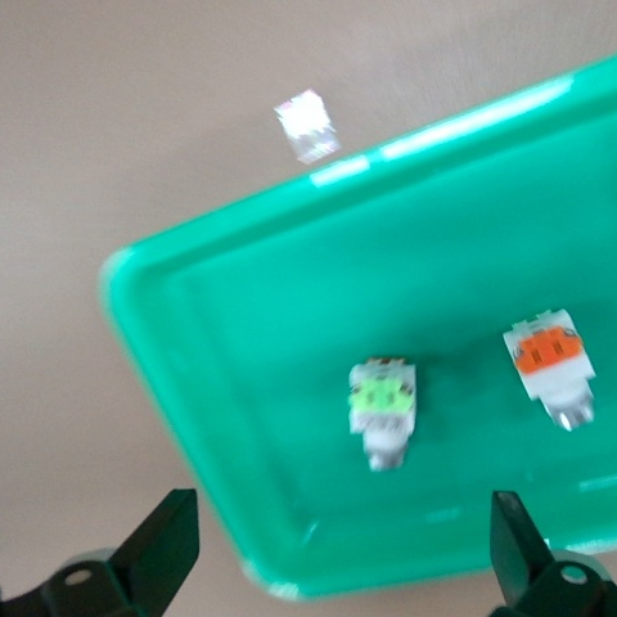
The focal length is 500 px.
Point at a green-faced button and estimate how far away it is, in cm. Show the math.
Position in the image: (381, 405)
Edge pixels: (381, 359), (385, 469)
Span in the image = sqrt((385 - 381)^2 + (469 - 359)^2) = 110 px
Physical span ≈ 6.7 cm
Distance = focal length * physical span / span in the image = 500 * 6.7 / 110 = 30.5 cm
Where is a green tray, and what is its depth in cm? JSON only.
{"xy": [604, 257], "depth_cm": 27.4}
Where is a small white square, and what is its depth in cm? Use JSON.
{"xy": [309, 126], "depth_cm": 27.1}
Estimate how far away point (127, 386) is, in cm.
34.8
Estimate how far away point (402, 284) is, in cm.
29.4
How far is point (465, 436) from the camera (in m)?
0.325
